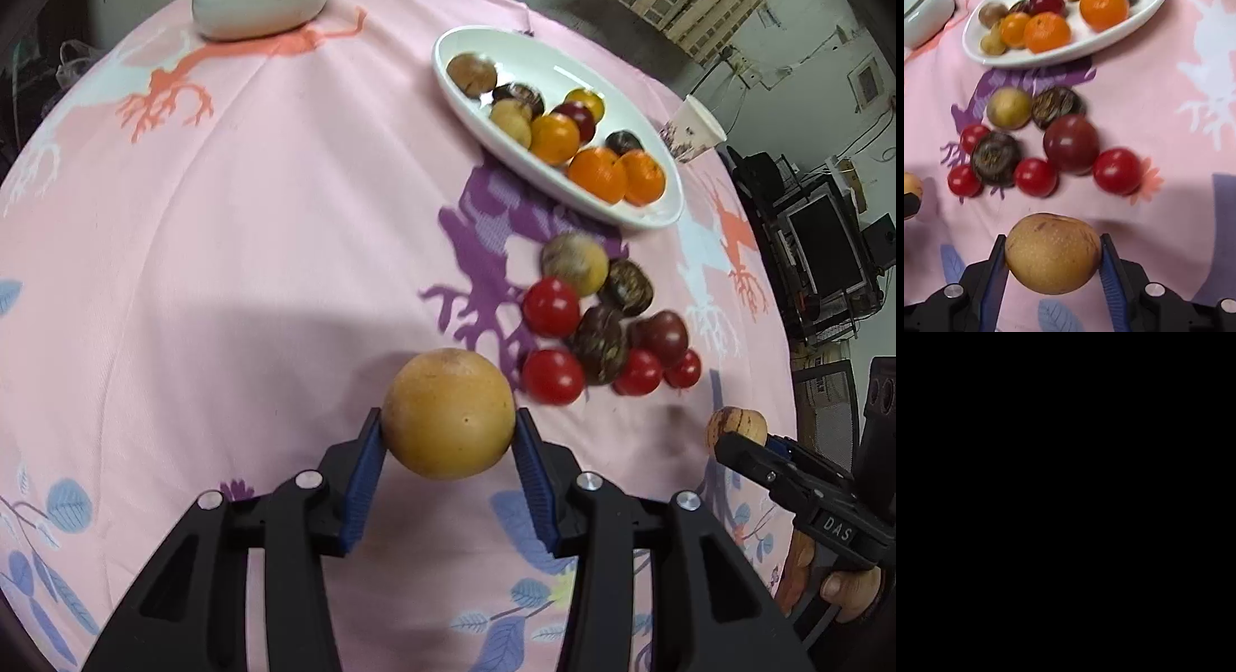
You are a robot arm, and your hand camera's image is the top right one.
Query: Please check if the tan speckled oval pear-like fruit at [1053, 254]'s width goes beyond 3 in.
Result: no
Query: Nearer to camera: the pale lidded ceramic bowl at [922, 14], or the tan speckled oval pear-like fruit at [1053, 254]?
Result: The tan speckled oval pear-like fruit.
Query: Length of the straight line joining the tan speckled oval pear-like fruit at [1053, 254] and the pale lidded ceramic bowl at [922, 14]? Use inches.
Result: Around 18.5 in, point to point.
